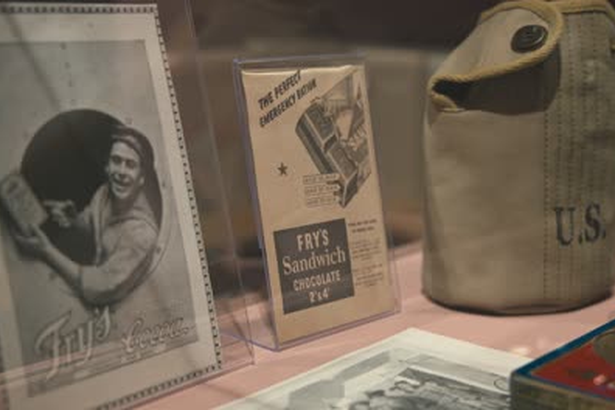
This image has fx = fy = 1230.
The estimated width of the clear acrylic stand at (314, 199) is 7.9 centimeters.
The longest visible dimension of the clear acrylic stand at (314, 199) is 17.5 centimeters.
